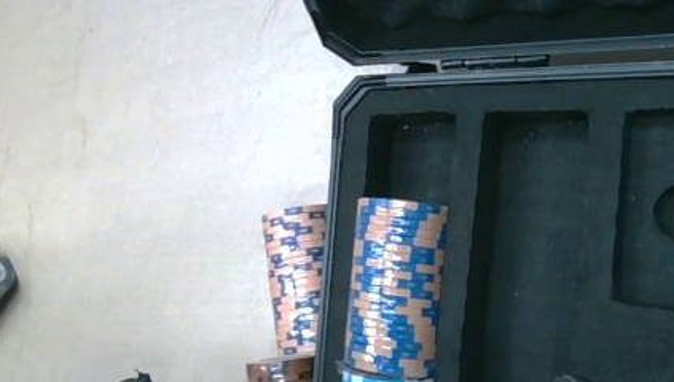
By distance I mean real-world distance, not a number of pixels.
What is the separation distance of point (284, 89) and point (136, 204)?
5.20 inches

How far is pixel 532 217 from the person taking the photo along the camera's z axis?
0.887 feet

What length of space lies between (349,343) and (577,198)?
105 millimetres

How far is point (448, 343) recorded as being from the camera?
0.264 meters

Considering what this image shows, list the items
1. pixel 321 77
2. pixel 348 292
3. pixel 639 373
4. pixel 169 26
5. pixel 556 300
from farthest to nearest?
1. pixel 169 26
2. pixel 321 77
3. pixel 348 292
4. pixel 556 300
5. pixel 639 373

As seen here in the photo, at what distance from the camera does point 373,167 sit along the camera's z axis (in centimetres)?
29.8

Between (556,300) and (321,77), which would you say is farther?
(321,77)

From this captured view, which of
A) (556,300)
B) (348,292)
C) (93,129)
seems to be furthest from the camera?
(93,129)

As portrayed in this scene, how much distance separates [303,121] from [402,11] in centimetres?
10.8

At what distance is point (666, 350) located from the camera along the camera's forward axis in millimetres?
221

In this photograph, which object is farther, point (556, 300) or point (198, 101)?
point (198, 101)

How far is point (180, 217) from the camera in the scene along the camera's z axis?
0.422m

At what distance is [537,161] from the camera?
27.1 centimetres

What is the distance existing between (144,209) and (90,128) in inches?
3.13

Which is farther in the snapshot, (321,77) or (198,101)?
(198,101)

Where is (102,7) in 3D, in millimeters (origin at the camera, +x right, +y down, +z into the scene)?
(-159, -125, 479)

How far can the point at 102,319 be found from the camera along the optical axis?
45.4cm

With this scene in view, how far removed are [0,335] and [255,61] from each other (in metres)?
0.295

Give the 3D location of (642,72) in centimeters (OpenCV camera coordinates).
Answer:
(10.5, -4.1, 23.4)

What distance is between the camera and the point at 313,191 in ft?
1.214

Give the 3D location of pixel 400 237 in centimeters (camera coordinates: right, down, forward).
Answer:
(2.5, 1.8, 26.4)

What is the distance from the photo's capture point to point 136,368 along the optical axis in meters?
0.434

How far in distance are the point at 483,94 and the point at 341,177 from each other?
7.1 cm
